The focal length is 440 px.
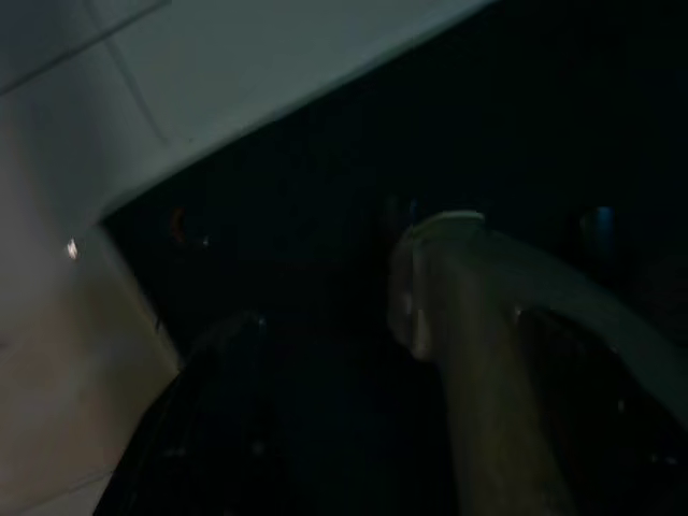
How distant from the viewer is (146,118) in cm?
65.6

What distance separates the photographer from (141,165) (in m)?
0.665

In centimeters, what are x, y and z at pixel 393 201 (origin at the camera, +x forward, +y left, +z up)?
(65.5, -6.7, 8.2)

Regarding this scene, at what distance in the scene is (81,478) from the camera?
2.546 ft

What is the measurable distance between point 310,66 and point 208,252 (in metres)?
0.317

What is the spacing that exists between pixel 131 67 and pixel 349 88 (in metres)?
0.324

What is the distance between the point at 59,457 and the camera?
765 mm

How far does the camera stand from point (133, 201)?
0.663m

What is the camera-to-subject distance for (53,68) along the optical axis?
0.639 m

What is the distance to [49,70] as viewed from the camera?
0.641 meters

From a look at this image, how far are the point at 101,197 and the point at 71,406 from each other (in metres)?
0.370

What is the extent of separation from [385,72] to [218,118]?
254 millimetres

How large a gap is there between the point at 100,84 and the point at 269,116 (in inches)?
10.07

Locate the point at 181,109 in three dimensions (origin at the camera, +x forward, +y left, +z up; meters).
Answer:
(0.653, 0.250, 0.220)

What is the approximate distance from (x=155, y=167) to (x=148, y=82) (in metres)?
0.124

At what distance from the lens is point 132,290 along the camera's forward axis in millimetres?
685

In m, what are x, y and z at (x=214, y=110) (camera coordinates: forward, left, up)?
(0.652, 0.200, 0.218)

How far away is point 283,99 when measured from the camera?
2.123 feet
